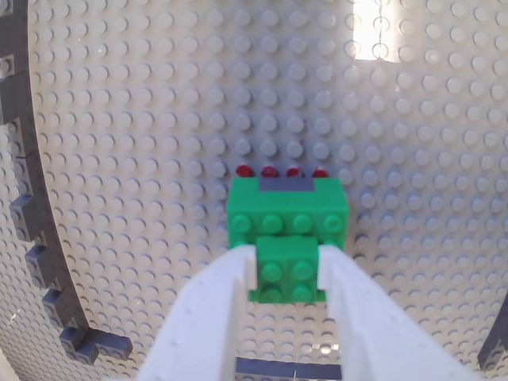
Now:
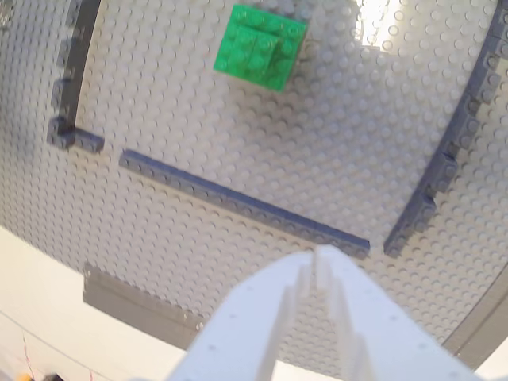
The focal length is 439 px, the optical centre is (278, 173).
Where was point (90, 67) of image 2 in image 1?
[75, 269]
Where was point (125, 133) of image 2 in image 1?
[149, 332]
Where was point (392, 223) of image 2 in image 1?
[485, 336]
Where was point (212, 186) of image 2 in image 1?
[273, 367]
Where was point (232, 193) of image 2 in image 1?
[298, 367]
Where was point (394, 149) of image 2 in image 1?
[478, 274]
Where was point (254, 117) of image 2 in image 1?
hidden
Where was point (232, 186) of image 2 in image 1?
[296, 358]
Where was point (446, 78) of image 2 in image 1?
out of view
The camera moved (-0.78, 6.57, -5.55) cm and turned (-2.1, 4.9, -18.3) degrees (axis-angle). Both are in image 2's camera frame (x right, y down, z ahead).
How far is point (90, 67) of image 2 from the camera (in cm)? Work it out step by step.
Match in image 1: (75, 269)
Lens distortion: too large to triangulate
Estimated depth: about 22.2 cm
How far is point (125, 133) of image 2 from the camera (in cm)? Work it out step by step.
Match in image 1: (149, 332)
Lens distortion: too large to triangulate
Estimated depth: about 23.6 cm
